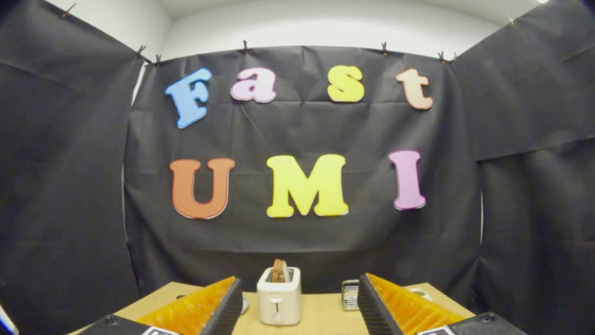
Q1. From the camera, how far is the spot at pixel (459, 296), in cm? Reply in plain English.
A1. Approximately 87.3 centimeters.

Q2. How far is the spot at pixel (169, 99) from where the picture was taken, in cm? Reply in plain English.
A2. Looks like 119.1 centimeters.

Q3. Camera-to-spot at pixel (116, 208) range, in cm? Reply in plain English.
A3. 95.0 centimeters or so.

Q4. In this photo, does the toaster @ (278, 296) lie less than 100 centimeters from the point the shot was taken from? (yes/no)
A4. yes

